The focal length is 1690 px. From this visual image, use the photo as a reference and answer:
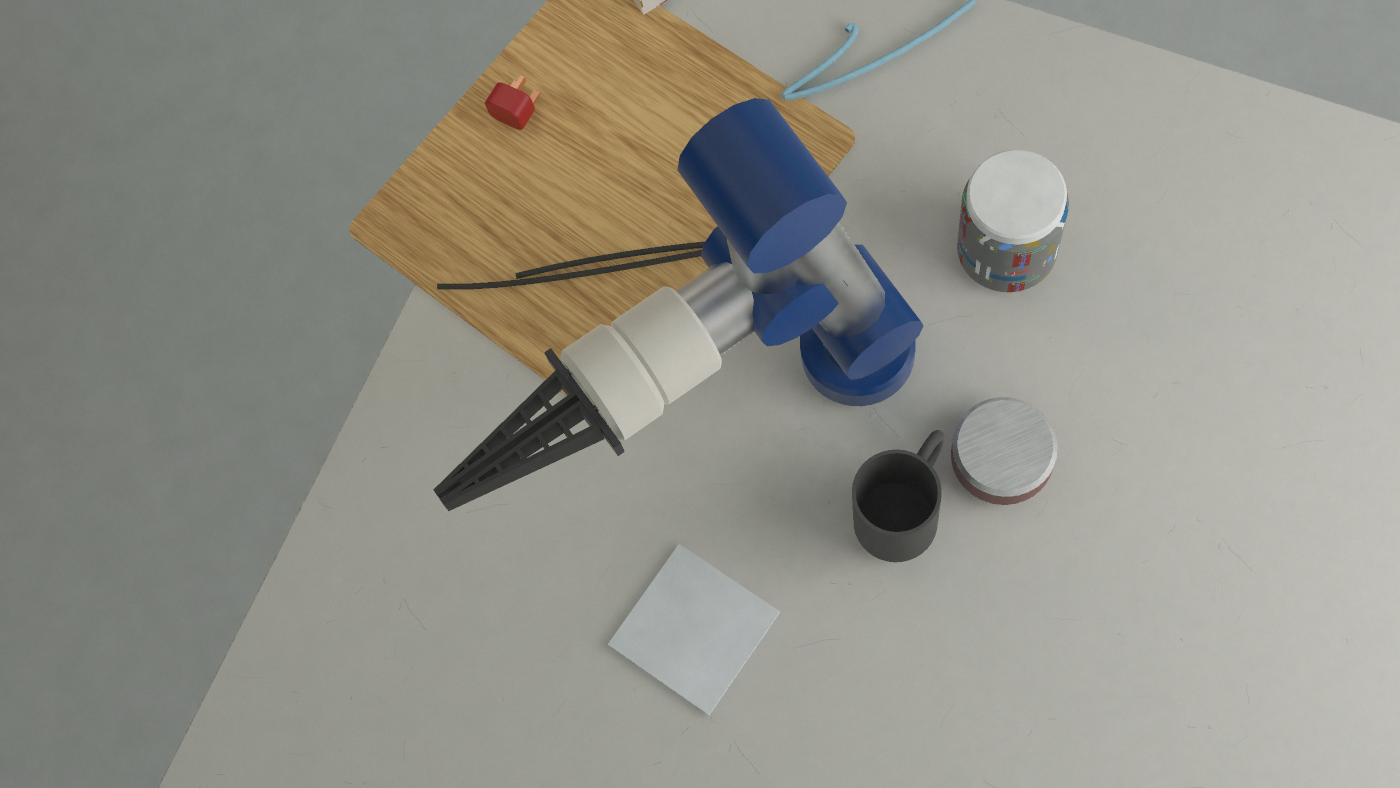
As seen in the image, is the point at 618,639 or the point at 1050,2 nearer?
the point at 618,639

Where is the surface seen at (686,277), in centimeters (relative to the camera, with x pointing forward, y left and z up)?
(148.6, 1.2, 10.3)

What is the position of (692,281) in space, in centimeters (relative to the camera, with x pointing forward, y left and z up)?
(120.3, 0.5, 8.0)

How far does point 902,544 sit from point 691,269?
0.324 m

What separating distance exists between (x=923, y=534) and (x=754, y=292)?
26.7 centimetres

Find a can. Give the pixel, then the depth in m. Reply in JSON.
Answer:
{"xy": [1004, 450], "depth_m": 1.374}

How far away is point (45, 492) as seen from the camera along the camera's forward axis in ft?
8.175

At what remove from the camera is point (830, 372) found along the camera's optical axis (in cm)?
141.0

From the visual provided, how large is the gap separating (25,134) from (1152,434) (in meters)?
1.996

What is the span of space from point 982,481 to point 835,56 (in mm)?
427

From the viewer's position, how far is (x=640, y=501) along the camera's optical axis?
142.7 centimetres

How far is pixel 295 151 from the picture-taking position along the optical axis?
263.5 cm

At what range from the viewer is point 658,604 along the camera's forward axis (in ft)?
4.566

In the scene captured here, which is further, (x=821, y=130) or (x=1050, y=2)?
(x=1050, y=2)

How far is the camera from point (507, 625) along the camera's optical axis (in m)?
1.404

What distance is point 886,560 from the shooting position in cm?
138.7

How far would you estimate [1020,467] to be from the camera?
1.368 meters

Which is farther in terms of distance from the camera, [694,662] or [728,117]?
[694,662]
